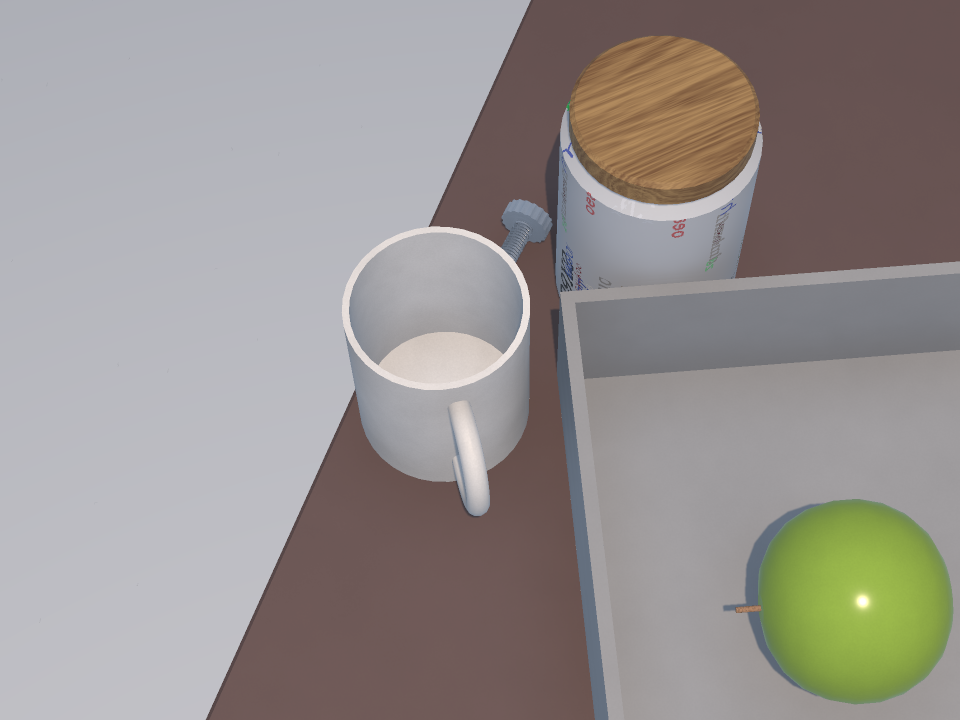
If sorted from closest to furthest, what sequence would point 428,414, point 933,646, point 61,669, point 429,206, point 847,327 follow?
point 933,646 → point 428,414 → point 847,327 → point 61,669 → point 429,206

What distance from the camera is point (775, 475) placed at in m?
0.772

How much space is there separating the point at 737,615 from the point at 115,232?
0.985 meters

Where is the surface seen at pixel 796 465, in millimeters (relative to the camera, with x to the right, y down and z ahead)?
(144, 48, 774)

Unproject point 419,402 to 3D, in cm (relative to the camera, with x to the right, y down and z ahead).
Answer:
(-2.5, 1.8, 70.8)

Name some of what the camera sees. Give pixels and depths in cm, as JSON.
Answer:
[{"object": "jar", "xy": [656, 166], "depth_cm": 68.9}]

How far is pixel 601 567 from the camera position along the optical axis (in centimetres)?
67.7

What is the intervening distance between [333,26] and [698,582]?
1.067 m

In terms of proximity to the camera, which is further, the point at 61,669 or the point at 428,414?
the point at 61,669

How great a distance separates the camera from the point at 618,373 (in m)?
0.795

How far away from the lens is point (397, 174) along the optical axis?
5.284 ft

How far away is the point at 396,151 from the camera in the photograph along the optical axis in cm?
162.3

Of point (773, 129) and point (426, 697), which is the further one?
point (773, 129)

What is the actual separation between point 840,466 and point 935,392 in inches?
2.37

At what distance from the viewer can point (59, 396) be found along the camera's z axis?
1.507 m

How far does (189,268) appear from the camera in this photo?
156.6cm

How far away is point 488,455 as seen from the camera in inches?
30.17

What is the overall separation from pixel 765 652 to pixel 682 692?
40 mm
